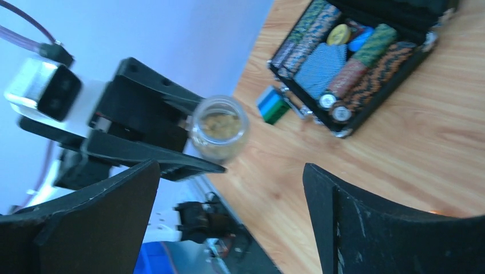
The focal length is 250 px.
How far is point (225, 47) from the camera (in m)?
0.782
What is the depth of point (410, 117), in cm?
38.1
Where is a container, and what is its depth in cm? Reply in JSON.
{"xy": [219, 123], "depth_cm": 20.6}
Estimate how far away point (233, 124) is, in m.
0.205
